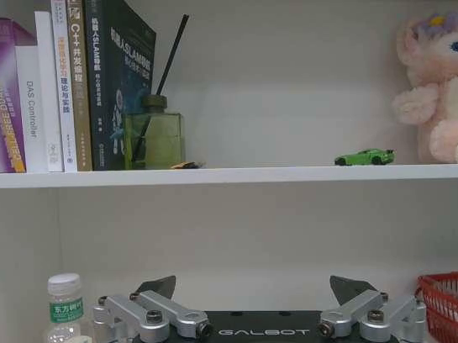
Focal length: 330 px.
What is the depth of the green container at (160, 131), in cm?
50.6
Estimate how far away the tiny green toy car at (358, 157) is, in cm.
44.9
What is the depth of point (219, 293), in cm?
68.1
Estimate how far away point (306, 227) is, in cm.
67.9
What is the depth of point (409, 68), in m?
0.596
